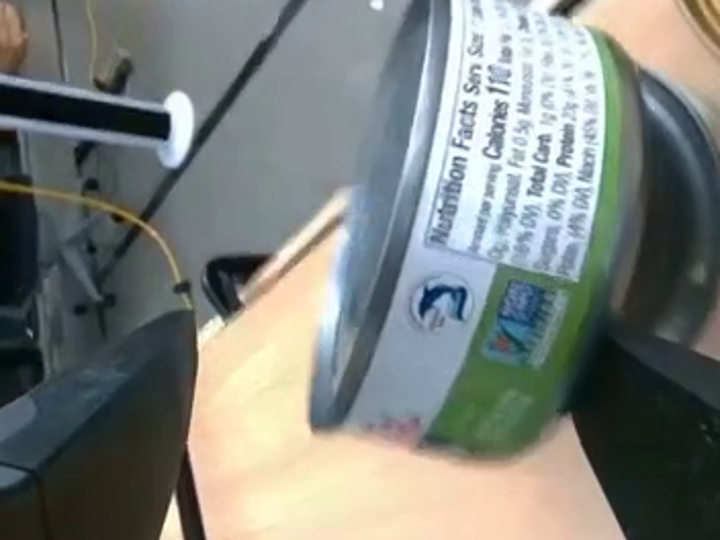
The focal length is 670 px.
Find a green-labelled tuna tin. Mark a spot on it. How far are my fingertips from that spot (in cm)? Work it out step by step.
Where the fingertips would meet: pixel (388, 336), depth ≈ 10.9 cm
Green-labelled tuna tin: pixel (496, 213), depth ≈ 8.9 cm
Ahead = object depth - fingertip depth = 8.9 - 10.9 = -2.0 cm
Right of the fingertips ≈ 1.2 cm
Down from the fingertips ≈ -2.0 cm
Distance = √(ahead² + right² + down²) = √((-2.0)² + 1.2² + (-2.0)²) = 3.1 cm
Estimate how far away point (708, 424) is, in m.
0.072
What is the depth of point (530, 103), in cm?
9.2
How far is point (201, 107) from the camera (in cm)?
239.4
